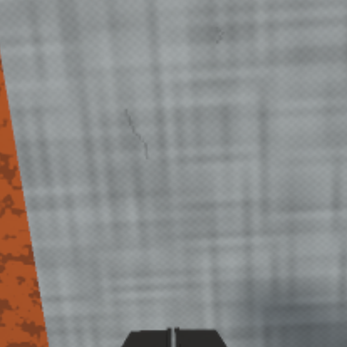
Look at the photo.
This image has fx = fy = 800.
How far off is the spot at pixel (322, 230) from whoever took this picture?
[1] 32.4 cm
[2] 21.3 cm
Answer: [2]
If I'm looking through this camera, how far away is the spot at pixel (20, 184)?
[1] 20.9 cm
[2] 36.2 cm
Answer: [1]
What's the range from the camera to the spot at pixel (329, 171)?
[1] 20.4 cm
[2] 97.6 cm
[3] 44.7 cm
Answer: [1]
